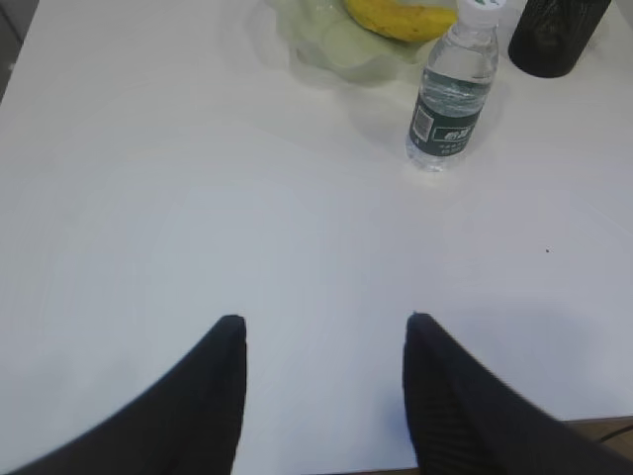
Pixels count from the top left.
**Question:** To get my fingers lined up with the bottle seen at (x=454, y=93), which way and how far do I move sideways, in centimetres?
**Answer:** 11.2 centimetres right

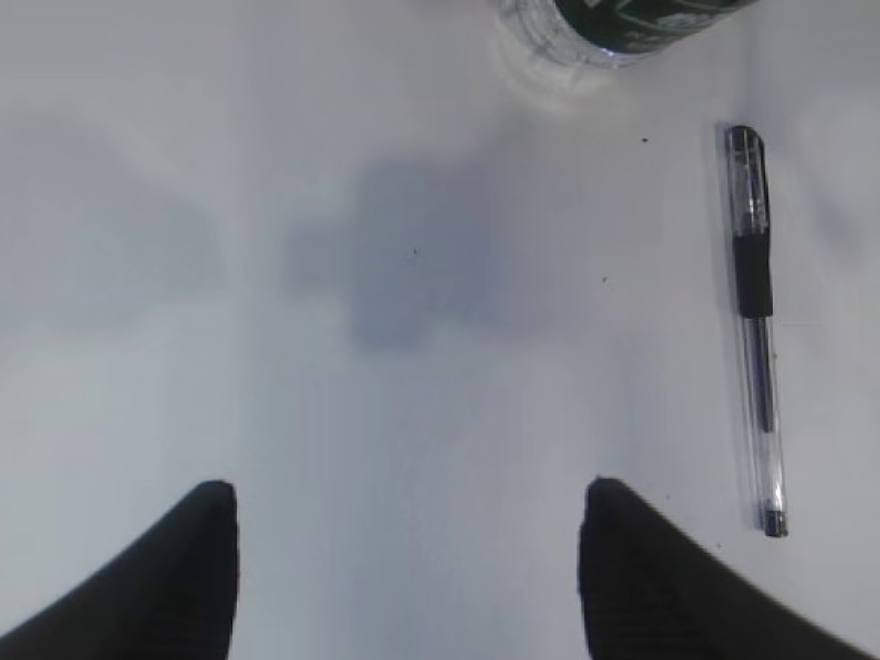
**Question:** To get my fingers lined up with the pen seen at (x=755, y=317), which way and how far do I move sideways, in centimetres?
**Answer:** 12.8 centimetres right

